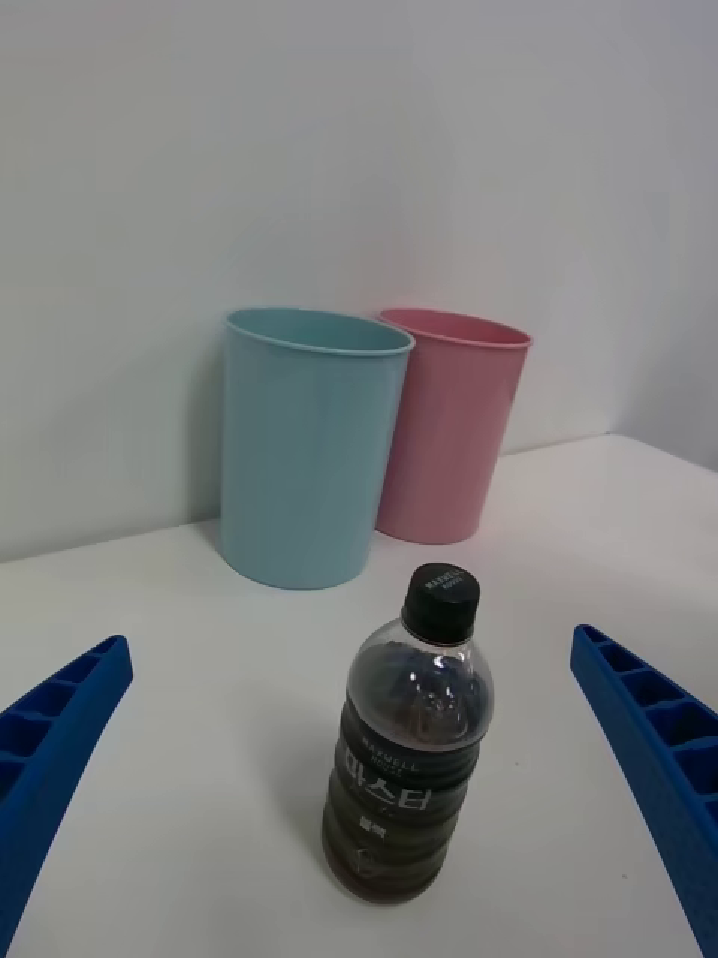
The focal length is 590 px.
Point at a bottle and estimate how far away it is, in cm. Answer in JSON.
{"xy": [409, 741], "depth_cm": 25.0}
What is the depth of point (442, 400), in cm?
56.5
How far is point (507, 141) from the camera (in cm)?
64.4
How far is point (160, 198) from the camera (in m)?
0.47
